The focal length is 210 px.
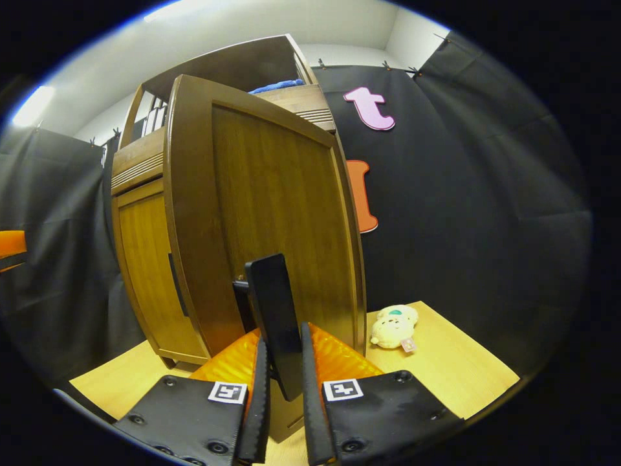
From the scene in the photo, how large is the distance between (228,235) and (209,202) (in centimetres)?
3.1

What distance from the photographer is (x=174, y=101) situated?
0.327 ft

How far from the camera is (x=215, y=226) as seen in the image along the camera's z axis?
0.132 metres

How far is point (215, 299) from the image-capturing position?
0.123 meters

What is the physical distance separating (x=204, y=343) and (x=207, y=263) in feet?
0.214

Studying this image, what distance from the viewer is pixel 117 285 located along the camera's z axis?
0.727m

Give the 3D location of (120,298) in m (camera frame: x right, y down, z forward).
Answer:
(-1.020, 0.411, 0.723)

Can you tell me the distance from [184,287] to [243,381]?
0.248 feet

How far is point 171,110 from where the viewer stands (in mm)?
100

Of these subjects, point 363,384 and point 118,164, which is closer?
point 363,384

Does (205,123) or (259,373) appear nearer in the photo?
(259,373)

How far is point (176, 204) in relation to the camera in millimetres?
106

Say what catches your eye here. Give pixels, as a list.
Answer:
- wooden table (448,369)
- pale plush toy (393,327)

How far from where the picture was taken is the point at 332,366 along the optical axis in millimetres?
87

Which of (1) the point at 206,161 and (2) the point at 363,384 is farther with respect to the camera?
(1) the point at 206,161

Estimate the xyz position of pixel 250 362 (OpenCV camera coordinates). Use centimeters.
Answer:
(-2.9, 7.8, 8.7)

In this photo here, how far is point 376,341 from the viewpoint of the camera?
2.342ft

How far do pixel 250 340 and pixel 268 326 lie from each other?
2.0 cm
